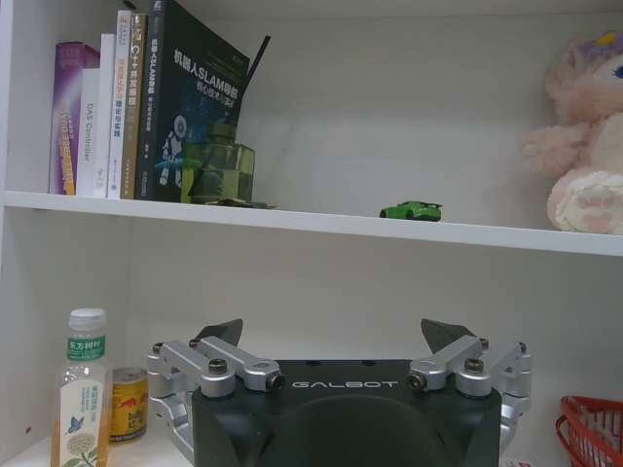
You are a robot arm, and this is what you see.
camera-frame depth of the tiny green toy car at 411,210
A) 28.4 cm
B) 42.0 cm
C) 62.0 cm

B

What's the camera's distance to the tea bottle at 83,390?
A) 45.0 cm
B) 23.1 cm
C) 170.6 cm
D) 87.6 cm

A

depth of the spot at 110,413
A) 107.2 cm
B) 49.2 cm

B

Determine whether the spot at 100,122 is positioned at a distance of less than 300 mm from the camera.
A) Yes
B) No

B

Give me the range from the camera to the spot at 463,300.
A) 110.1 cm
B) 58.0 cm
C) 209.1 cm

B

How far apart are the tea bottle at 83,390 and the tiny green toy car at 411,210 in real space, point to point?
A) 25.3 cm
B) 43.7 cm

B

